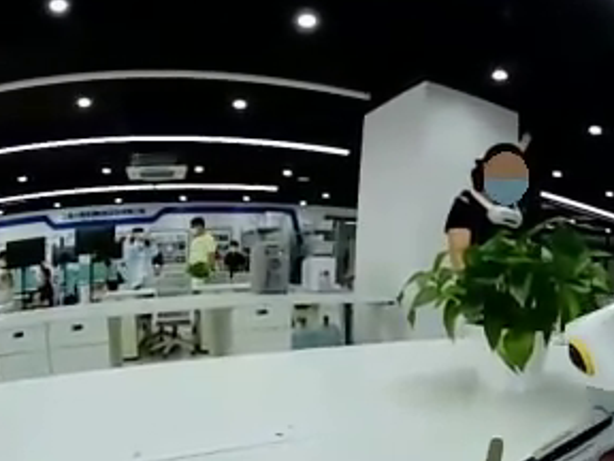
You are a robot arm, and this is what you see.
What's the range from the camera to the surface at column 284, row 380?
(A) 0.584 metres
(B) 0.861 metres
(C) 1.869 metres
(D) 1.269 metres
B
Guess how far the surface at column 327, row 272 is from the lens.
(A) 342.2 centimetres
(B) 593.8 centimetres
A
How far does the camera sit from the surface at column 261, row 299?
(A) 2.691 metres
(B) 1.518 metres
A
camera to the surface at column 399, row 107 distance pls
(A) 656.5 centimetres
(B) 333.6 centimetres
B
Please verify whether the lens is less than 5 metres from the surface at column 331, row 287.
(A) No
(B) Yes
B
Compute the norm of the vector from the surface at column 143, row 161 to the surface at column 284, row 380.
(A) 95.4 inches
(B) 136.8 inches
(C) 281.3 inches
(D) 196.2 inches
D
